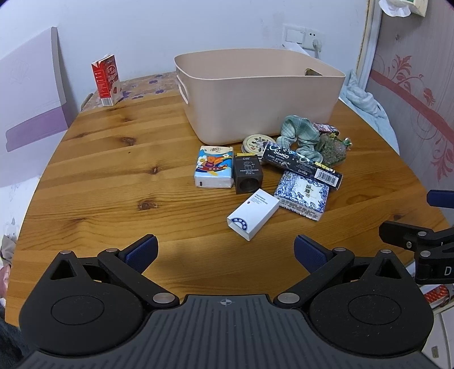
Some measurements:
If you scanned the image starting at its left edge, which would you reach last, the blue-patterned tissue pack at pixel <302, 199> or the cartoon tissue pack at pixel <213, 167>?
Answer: The blue-patterned tissue pack.
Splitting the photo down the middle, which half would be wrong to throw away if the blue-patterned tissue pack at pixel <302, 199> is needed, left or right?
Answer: Right.
